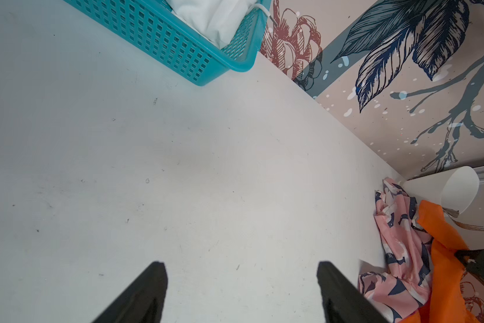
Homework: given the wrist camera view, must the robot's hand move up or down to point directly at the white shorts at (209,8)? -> Up
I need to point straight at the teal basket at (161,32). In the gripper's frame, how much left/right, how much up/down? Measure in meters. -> Left by 0.102 meters / up by 0.108 meters
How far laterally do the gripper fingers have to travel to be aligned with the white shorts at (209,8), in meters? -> Left by 0.058 meters
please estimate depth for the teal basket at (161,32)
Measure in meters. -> Around 0.241 meters
